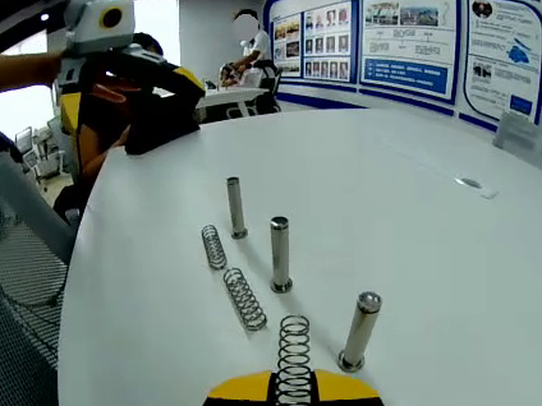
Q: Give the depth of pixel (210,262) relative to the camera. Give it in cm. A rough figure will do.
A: About 22 centimeters from the camera.
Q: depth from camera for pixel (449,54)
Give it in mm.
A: Its depth is about 1627 millimeters.
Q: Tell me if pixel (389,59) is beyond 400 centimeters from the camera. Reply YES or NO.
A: NO
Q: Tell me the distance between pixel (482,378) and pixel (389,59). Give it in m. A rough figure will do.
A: Approximately 2.82 meters.
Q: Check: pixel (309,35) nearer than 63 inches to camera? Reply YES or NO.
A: NO
